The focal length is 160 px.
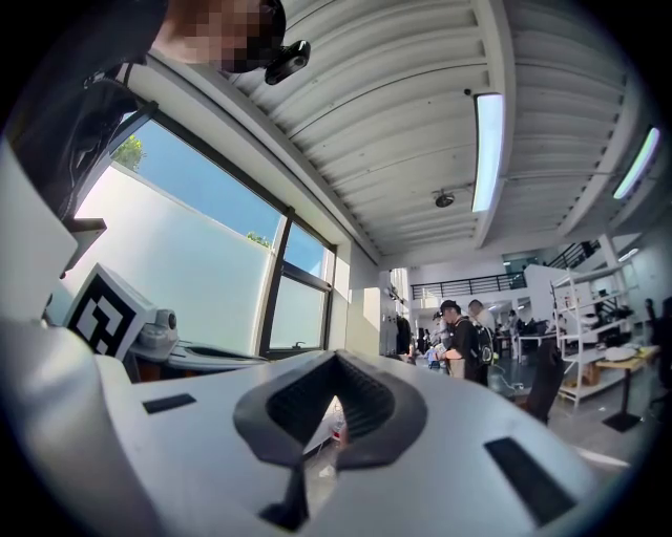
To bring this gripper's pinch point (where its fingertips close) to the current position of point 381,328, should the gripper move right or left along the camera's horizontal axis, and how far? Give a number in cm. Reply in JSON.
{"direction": "right", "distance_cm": 48.8}

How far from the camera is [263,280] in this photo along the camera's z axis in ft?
4.487

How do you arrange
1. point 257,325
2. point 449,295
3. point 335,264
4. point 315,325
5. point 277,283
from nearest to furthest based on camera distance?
point 257,325, point 277,283, point 315,325, point 335,264, point 449,295

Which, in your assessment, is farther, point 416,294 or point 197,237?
point 416,294

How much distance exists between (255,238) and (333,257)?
1.160 metres

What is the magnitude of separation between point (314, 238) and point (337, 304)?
913mm

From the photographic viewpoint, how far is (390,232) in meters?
2.387

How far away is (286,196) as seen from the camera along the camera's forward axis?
1501mm

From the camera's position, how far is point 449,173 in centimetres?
129.6

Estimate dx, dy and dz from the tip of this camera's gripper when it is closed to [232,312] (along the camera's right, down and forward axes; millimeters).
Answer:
(-822, 260, 992)

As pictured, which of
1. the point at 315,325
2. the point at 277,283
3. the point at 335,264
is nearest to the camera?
the point at 277,283

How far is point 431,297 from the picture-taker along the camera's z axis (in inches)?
217.89

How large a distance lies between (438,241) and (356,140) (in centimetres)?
213.7

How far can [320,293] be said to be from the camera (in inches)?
78.73

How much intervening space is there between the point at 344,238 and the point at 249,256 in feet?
4.219

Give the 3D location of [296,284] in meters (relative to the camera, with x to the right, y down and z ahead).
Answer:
(-0.444, 0.135, 1.671)

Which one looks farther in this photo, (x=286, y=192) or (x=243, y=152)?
(x=286, y=192)

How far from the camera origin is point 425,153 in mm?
1169

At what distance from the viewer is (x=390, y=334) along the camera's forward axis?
6.210 feet

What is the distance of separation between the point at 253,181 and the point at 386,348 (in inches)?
89.78

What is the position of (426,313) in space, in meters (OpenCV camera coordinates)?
(3.327, 1.529, 5.395)

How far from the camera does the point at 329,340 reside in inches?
74.22

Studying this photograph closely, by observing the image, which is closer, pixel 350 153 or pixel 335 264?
pixel 350 153

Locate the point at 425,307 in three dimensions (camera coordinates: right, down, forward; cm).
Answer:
(331.2, 134.2, 547.0)

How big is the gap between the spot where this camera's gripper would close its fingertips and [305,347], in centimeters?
176.0

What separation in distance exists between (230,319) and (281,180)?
1.285 m

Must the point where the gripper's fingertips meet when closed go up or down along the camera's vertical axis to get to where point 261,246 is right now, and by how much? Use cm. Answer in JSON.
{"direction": "up", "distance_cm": 29.0}
